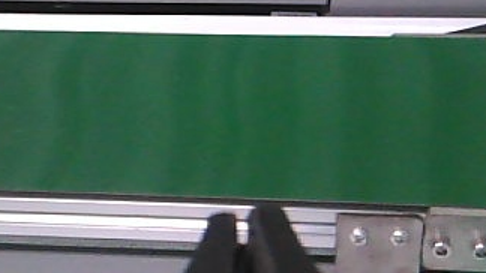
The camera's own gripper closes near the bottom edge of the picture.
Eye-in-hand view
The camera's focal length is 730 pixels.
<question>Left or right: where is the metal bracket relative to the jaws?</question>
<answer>Confirmed: right.</answer>
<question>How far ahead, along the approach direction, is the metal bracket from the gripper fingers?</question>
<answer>13.9 centimetres.</answer>
